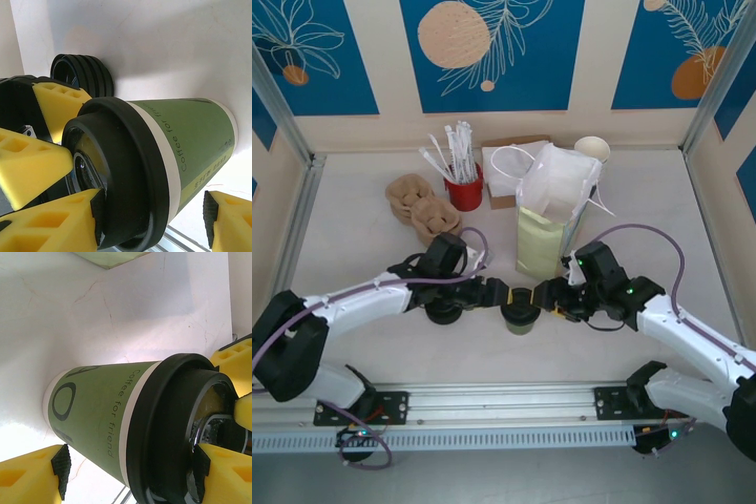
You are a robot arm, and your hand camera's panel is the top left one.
Q1. Moving forward 1.4 centimetres along where it's aimed, does the hand stay short of the cup at (195, 141)? Write 1 for yes and 0 for no.
A1. 1

Q2. What left/right and up/down correction puts the cup at (195, 141) dead ahead of the jaws? Roughly is fine.
A2. Right by 2 centimetres, then up by 1 centimetre

